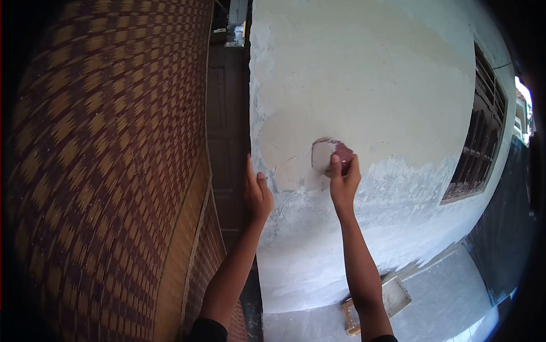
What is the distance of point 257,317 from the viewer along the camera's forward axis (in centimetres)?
114.7

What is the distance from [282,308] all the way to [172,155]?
1415 mm

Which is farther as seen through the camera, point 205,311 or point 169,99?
point 205,311

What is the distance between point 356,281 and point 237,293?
269 mm

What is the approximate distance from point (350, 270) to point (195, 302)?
384 millimetres

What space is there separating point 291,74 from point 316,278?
36.07 inches

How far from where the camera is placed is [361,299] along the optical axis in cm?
28.4

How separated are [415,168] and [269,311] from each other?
1.443 meters

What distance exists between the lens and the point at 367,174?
17.89 inches

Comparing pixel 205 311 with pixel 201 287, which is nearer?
pixel 205 311

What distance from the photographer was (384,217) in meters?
0.570

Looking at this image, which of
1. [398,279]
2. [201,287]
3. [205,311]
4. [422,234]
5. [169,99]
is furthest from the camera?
[398,279]

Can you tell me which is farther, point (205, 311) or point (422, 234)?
point (422, 234)

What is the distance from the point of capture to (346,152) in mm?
360

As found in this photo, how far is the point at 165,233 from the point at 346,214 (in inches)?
13.92

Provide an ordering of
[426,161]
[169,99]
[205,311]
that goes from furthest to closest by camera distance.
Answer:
1. [426,161]
2. [205,311]
3. [169,99]

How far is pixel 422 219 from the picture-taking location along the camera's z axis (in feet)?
2.046

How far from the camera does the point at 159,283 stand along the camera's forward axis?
19.6 cm

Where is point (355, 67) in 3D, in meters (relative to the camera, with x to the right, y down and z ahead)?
(0.181, -0.236, 0.297)

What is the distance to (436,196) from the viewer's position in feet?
1.814

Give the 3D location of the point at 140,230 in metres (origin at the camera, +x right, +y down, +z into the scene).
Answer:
(-0.156, 0.065, 0.155)

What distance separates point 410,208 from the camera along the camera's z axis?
56.2 cm

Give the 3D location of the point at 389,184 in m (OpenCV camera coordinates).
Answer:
(0.381, 0.030, 0.480)
